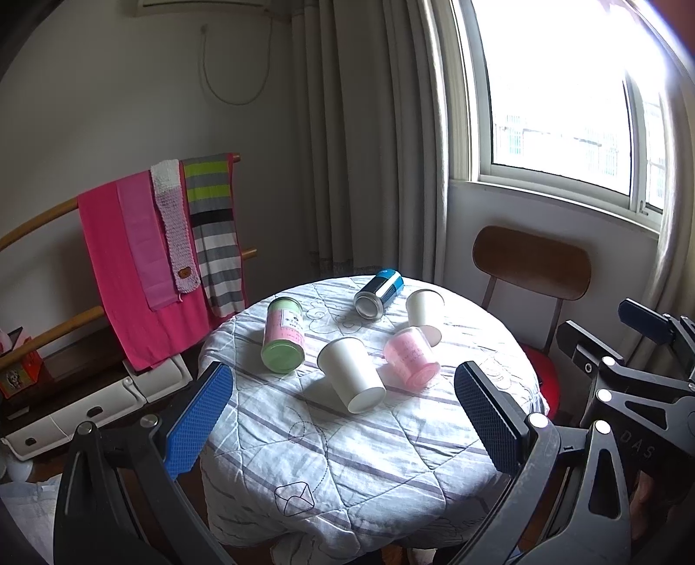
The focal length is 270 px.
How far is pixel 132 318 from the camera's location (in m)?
0.844

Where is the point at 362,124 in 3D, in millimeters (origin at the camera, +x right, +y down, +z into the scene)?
(93, -707, 1017)

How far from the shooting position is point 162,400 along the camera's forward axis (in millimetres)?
1024

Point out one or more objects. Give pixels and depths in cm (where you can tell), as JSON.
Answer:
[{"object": "pink cup", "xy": [411, 359], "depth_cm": 32.9}, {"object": "white paper cup", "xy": [351, 374], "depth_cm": 30.9}, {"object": "striped quilt", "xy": [330, 439], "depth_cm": 27.6}, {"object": "blue can", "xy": [379, 294], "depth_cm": 48.7}, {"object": "white case", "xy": [91, 404]}, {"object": "green-and-pink cup", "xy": [283, 335], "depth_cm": 37.3}]

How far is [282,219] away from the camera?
1558 mm

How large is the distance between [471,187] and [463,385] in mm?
975

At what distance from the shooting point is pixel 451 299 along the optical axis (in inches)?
21.61

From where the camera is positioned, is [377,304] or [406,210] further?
[406,210]

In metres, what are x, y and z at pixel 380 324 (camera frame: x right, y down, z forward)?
(0.073, 0.070, 0.490)

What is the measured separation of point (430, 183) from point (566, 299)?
62.9cm

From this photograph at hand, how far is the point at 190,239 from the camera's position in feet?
3.187

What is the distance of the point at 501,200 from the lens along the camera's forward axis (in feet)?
2.633

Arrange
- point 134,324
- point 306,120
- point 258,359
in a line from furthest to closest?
point 306,120 → point 134,324 → point 258,359

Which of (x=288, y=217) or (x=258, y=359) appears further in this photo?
(x=288, y=217)

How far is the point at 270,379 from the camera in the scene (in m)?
0.372

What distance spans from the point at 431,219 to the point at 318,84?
2.908 ft

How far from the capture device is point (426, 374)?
32.6cm

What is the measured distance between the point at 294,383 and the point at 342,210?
106.4cm
